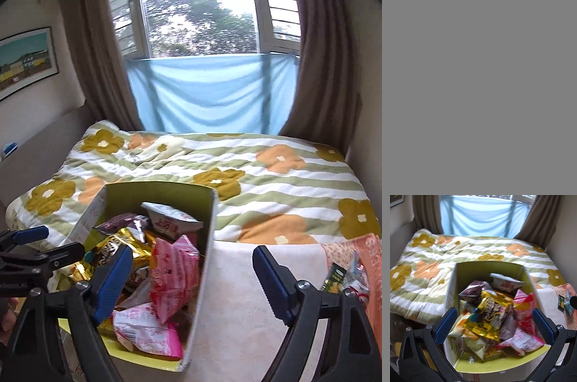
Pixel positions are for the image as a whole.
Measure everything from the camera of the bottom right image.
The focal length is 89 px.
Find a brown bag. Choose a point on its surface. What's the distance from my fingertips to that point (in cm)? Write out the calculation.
Where the fingertips would meet: pixel (494, 306), depth ≈ 13.1 cm
Brown bag: pixel (472, 293), depth ≈ 24.4 cm
Ahead = object depth - fingertip depth = 24.4 - 13.1 = 11.3 cm
Right of the fingertips ≈ -6.4 cm
Down from the fingertips ≈ -0.8 cm
Total distance = √(ahead² + right² + down²) = √(11.3² + (-6.4)² + (-0.8)²) = 13.0 cm
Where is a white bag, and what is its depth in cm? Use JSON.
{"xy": [506, 282], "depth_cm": 28.0}
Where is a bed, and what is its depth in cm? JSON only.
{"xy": [423, 266], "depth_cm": 57.2}
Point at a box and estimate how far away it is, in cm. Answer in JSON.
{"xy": [472, 268], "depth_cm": 29.2}
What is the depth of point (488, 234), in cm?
128.2
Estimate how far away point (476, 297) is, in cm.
24.6
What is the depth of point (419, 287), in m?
0.476
